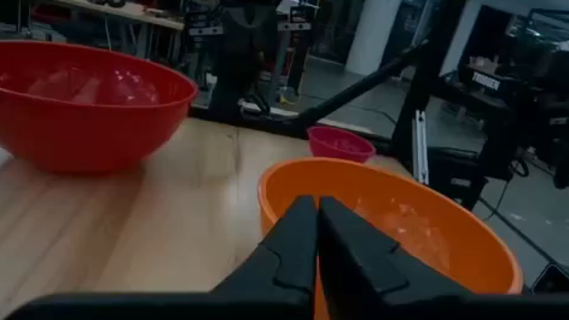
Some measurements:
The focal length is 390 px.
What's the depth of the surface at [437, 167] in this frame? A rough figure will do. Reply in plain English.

From where the picture was taken, the surface at [437, 167] is about 0.86m away.

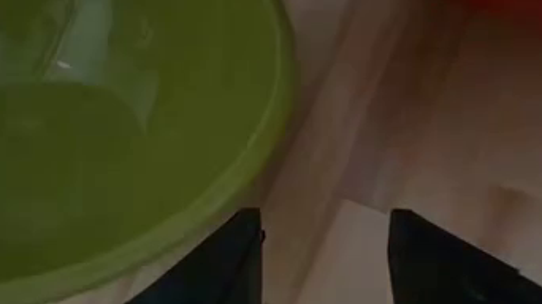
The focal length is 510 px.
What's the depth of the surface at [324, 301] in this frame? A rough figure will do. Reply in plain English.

From where the picture was taken, the surface at [324, 301] is about 0.20m away.

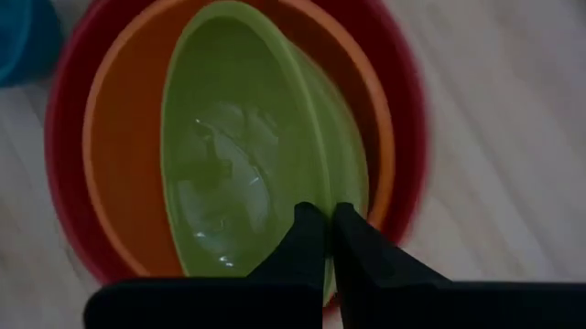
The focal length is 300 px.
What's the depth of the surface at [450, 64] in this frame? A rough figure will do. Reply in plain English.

From where the picture was taken, the surface at [450, 64] is about 0.26m away.

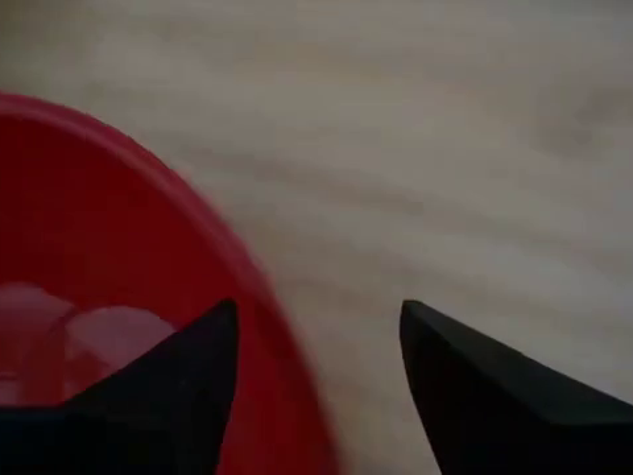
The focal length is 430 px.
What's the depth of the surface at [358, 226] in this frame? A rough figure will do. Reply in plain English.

From where the picture was taken, the surface at [358, 226] is about 0.21m away.

